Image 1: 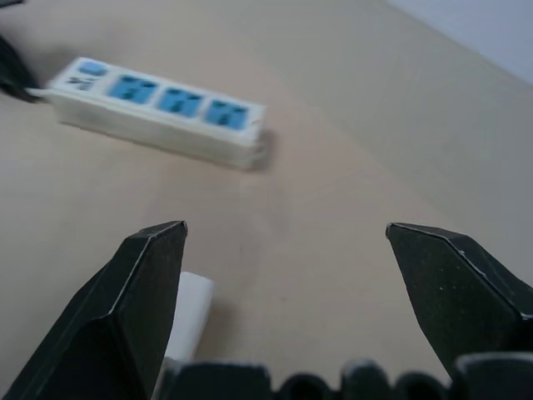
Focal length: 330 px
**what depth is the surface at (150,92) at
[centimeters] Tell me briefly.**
I'd say 26.3 cm.

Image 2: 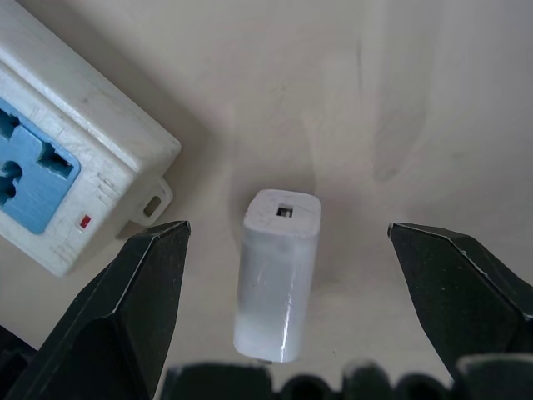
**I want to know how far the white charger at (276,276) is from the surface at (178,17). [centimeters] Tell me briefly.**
I get 8.4 cm.

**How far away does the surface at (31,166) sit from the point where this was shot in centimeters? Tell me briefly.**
The depth is 9.0 cm.

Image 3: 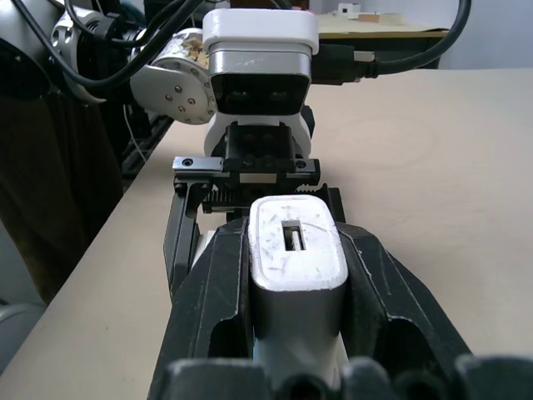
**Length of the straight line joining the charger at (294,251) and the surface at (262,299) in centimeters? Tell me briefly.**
About 1.3 cm apart.

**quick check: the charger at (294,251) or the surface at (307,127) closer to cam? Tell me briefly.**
The charger at (294,251) is nearer the lens.

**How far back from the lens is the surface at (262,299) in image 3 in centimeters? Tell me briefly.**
Its depth is about 7.0 cm.

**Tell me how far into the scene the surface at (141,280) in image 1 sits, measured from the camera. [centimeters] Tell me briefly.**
I'd say 6.6 cm.

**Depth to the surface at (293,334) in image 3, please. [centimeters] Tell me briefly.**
The surface at (293,334) in image 3 sits about 7.5 cm away.

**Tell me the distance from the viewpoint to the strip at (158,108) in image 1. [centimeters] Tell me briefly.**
Estimated at 25.3 cm.

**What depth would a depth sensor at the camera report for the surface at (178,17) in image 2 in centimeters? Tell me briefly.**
The surface at (178,17) in image 2 sits about 10.1 cm away.

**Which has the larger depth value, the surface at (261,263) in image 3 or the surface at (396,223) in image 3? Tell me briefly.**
The surface at (396,223) in image 3 is further.

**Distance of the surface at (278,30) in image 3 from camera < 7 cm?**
nope

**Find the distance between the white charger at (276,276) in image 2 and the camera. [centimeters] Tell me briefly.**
The camera is 9.3 cm from the white charger at (276,276) in image 2.

